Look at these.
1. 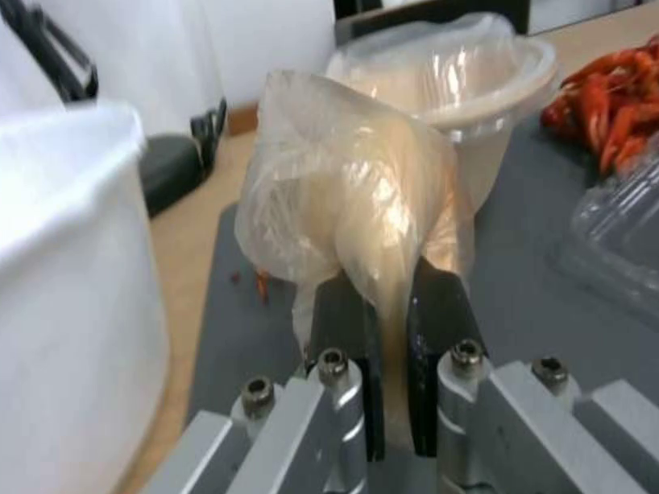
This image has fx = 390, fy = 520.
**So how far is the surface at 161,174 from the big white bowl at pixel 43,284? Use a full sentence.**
Between the surface at 161,174 and the big white bowl at pixel 43,284, the distance is 27.1 centimetres.

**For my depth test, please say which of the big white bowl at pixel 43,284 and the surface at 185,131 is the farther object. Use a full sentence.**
Between the big white bowl at pixel 43,284 and the surface at 185,131, the greater distance from the camera belongs to the surface at 185,131.

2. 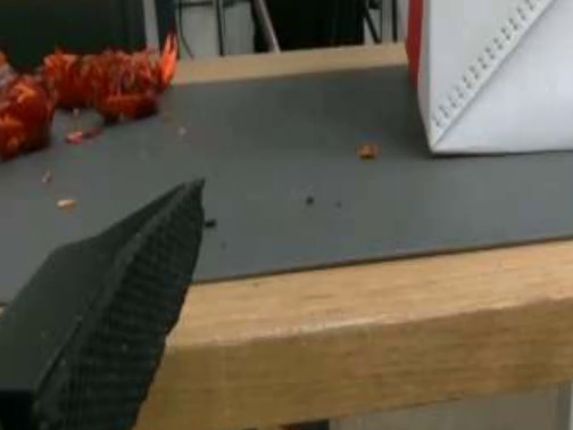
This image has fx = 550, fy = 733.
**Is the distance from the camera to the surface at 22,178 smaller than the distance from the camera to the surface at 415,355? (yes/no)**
No

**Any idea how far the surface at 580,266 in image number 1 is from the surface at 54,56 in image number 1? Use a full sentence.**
A straight line from the surface at 580,266 in image number 1 to the surface at 54,56 in image number 1 would be 44.0 centimetres long.

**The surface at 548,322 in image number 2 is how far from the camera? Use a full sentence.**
In camera coordinates, the surface at 548,322 in image number 2 has a depth of 14.7 centimetres.

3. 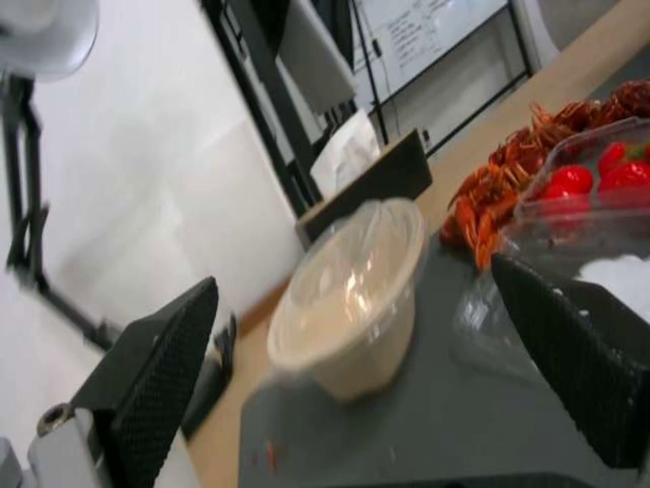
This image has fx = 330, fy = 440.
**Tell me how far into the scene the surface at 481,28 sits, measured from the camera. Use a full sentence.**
The distance between the lens and the surface at 481,28 is 268.9 centimetres.

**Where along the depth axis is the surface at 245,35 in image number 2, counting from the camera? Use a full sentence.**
Seen from the camera, the surface at 245,35 in image number 2 lies at a depth of 259.2 centimetres.

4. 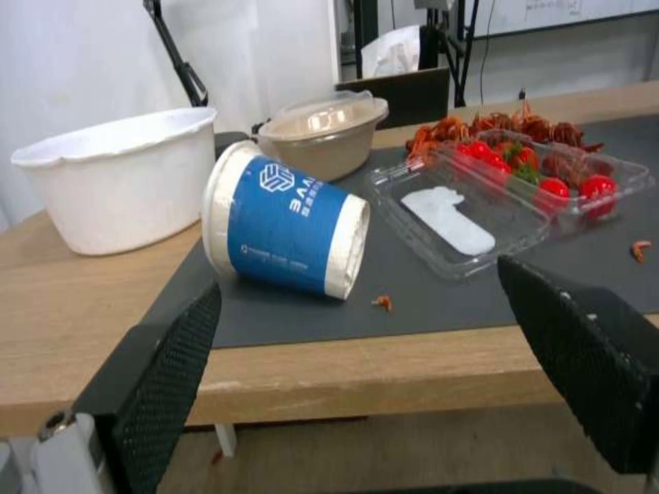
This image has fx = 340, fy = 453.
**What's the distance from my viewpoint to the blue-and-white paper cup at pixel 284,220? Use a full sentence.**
The blue-and-white paper cup at pixel 284,220 has a depth from the camera of 24.9 centimetres.

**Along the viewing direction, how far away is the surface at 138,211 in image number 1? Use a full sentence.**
From the lens, the surface at 138,211 in image number 1 is about 16.0 centimetres away.

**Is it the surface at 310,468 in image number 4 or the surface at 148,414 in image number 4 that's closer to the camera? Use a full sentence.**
Measured from the camera, the closer of the surface at 310,468 in image number 4 and the surface at 148,414 in image number 4 is the surface at 148,414 in image number 4.

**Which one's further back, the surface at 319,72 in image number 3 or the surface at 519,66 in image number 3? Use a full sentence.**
Between the surface at 319,72 in image number 3 and the surface at 519,66 in image number 3, the object deeper in the scene is the surface at 519,66 in image number 3.

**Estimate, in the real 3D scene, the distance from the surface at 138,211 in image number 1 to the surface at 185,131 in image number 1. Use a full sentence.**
Taking depth into account, the surface at 138,211 in image number 1 and the surface at 185,131 in image number 1 are 40.2 centimetres apart.

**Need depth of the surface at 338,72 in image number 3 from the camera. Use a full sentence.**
The z-distance from the camera to the surface at 338,72 in image number 3 is 112.3 centimetres.

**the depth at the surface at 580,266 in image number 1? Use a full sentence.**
From where the picture was taken, the surface at 580,266 in image number 1 is about 18.6 centimetres away.

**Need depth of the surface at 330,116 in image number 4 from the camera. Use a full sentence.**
As far as I can tell, the surface at 330,116 in image number 4 is 47.0 centimetres from the camera.

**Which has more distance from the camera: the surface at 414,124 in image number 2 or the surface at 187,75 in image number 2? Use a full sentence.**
Between the surface at 187,75 in image number 2 and the surface at 414,124 in image number 2, the one lying at greater depth is the surface at 187,75 in image number 2.

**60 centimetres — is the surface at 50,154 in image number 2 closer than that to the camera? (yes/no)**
Yes

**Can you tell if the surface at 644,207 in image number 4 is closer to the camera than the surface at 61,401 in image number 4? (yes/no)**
No

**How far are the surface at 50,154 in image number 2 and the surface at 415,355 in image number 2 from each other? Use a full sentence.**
As the crow flies, the surface at 50,154 in image number 2 to the surface at 415,355 in image number 2 is 27.7 centimetres.

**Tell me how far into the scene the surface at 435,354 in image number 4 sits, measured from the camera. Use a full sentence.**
The surface at 435,354 in image number 4 appears at a camera distance of 20.6 centimetres.

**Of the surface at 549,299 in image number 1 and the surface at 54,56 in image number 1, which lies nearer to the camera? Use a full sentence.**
Depth-wise, of the surface at 549,299 in image number 1 and the surface at 54,56 in image number 1, the nearer is the surface at 549,299 in image number 1.

